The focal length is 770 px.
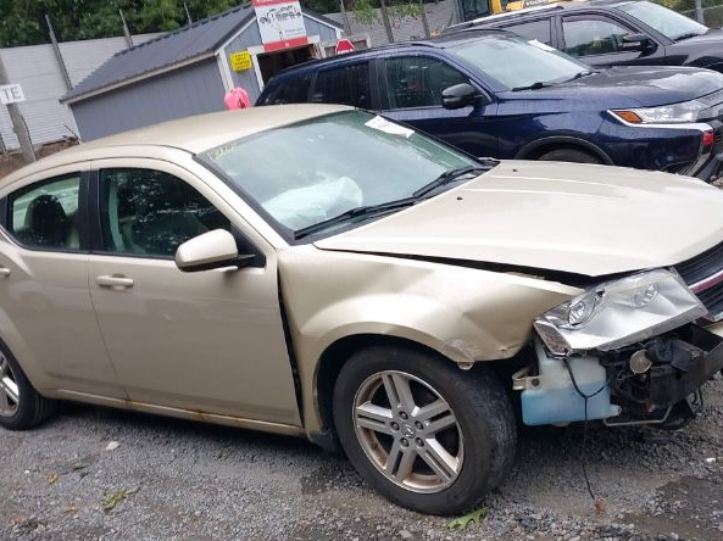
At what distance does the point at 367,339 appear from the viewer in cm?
312

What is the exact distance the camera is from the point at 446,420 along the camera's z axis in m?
3.01

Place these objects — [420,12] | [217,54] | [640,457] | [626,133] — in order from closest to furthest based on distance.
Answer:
1. [640,457]
2. [626,133]
3. [217,54]
4. [420,12]

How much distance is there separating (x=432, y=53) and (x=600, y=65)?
303cm

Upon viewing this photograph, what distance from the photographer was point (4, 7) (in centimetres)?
2758

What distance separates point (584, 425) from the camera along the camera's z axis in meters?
3.06

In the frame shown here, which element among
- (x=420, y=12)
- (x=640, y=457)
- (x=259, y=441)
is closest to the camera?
(x=640, y=457)

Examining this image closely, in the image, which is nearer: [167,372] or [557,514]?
[557,514]

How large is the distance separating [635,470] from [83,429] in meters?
3.31

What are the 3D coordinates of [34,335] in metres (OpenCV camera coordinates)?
(-1.87, 0.37, 4.35)

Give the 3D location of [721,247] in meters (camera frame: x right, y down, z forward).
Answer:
(1.46, -0.09, 3.20)

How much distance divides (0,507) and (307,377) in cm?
201

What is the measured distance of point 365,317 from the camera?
3023mm

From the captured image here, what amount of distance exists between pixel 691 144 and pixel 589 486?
3.75m

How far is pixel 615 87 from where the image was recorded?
6447 mm

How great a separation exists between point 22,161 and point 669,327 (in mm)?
19166

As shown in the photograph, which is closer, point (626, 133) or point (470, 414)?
point (470, 414)

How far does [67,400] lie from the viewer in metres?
4.54

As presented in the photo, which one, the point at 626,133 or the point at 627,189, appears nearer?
the point at 627,189

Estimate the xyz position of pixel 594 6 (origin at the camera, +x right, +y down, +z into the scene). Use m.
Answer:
(2.75, -3.11, 9.33)

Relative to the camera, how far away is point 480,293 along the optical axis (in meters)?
2.85

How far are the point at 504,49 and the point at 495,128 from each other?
3.55ft

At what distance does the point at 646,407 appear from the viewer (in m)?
2.89
